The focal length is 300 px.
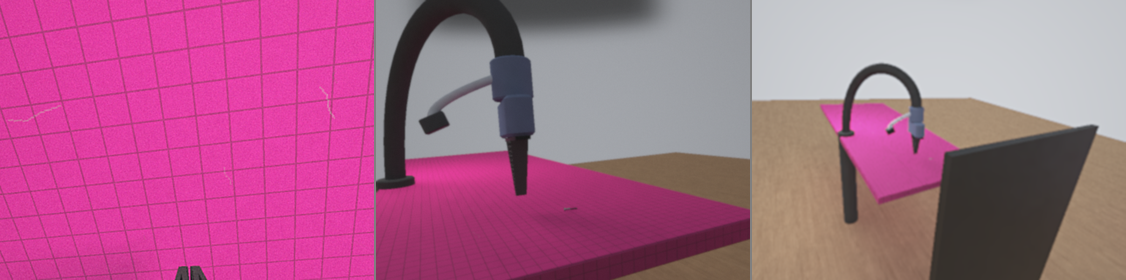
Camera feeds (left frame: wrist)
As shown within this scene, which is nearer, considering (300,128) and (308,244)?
(300,128)

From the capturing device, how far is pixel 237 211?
0.546ft

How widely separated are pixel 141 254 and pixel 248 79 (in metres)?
0.117

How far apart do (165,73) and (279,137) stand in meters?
0.063

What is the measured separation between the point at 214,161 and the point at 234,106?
3.0cm

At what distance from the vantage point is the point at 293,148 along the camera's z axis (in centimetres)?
15.3

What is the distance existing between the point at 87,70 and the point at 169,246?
0.353 feet

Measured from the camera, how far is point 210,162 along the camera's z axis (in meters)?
0.155

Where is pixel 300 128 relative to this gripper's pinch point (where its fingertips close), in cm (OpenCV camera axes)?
(5.4, -7.3, 0.3)

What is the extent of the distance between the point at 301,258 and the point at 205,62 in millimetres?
127

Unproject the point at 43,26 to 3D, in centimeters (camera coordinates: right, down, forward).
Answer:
(-6.3, -5.0, 12.9)

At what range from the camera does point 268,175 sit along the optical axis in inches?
6.24

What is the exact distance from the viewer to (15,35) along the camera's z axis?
0.130m

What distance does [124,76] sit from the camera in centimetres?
13.8

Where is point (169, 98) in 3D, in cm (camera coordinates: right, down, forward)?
(-0.8, -2.0, 14.2)

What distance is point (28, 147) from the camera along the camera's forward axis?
0.150m

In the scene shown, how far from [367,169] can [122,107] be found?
0.126m

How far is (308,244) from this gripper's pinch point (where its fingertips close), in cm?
7.4

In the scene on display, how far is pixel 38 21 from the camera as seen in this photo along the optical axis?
0.128 meters

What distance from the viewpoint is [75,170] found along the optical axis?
0.156 meters

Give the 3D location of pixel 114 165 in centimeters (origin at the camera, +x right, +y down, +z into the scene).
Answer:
(-3.8, 1.3, 15.5)
